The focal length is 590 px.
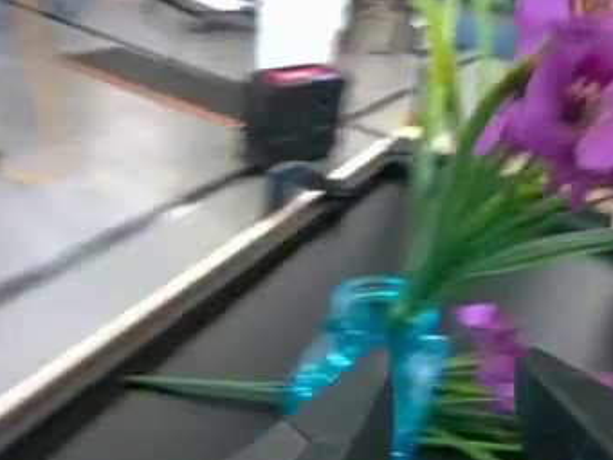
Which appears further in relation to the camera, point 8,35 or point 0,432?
point 8,35

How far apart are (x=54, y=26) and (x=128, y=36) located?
0.424 meters

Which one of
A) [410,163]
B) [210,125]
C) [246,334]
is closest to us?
[246,334]

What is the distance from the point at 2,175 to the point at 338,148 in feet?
4.386

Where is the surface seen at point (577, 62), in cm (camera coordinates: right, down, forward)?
(9.9, -6.2, 20.3)

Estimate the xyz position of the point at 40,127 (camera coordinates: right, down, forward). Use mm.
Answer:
(-1105, -429, 2715)

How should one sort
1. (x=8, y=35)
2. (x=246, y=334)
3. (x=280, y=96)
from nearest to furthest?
(x=246, y=334) < (x=280, y=96) < (x=8, y=35)

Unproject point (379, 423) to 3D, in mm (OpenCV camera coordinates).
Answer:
(10, 27, 81)

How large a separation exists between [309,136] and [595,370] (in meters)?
2.255

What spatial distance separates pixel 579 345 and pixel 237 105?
2879mm

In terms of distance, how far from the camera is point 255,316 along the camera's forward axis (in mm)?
455

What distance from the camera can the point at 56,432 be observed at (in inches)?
13.53

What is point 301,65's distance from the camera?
2.641 metres

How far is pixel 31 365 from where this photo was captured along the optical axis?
1535 millimetres

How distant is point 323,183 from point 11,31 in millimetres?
3703

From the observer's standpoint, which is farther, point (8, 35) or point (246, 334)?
point (8, 35)

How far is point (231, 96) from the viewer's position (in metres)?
3.296

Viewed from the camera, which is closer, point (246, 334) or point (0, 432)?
point (0, 432)

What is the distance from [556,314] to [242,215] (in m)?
1.839

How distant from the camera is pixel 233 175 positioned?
253.7cm

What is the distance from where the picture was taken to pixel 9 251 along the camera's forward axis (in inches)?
76.09

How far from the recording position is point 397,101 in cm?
360.3

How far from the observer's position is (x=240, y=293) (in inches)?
18.82
